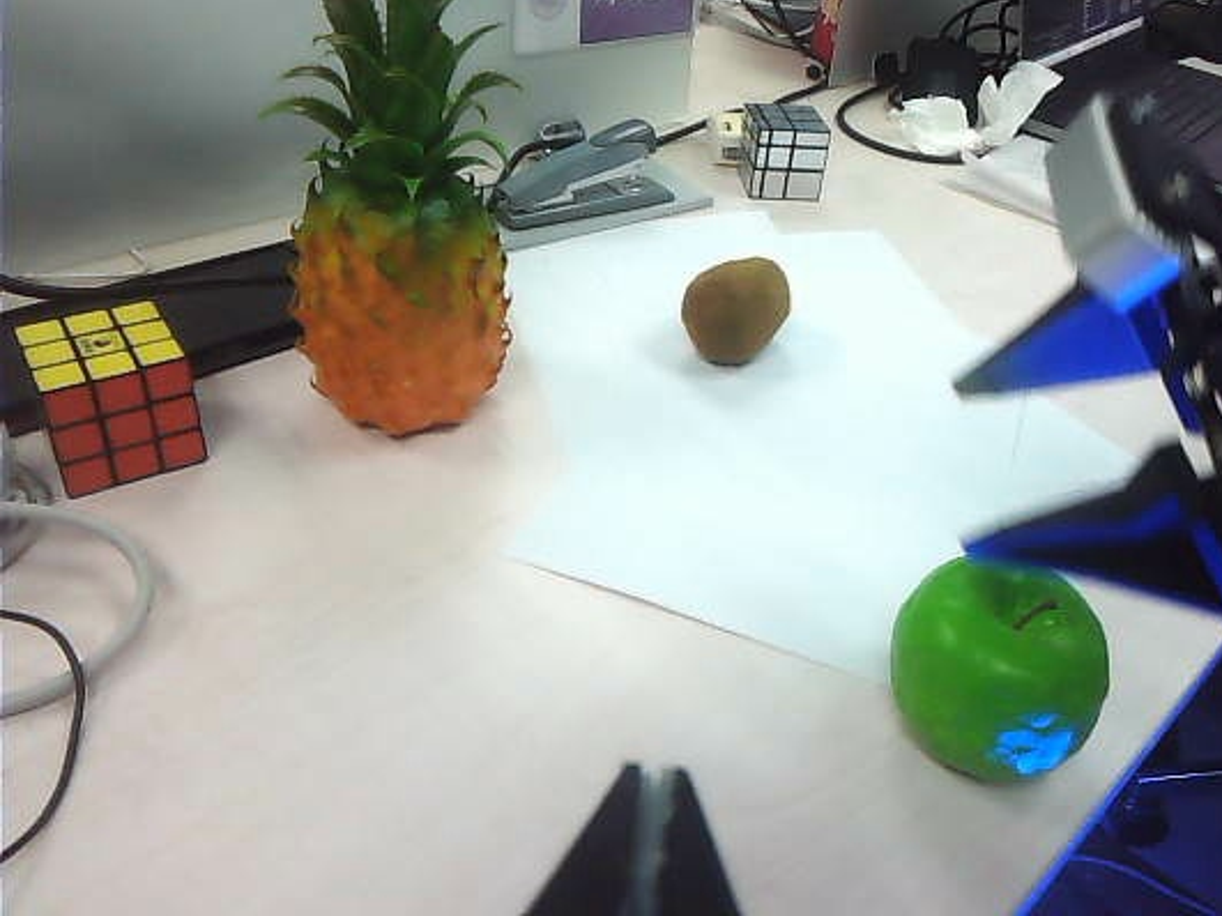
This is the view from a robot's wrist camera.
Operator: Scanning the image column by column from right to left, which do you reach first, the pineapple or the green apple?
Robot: The green apple.
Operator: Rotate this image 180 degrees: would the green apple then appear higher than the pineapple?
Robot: Yes.
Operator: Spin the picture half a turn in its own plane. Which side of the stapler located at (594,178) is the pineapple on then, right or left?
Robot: Right.
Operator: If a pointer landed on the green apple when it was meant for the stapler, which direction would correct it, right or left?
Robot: Left.
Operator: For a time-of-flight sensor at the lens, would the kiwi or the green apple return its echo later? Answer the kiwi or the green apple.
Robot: The kiwi.
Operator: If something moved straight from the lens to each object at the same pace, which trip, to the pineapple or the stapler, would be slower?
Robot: The stapler.
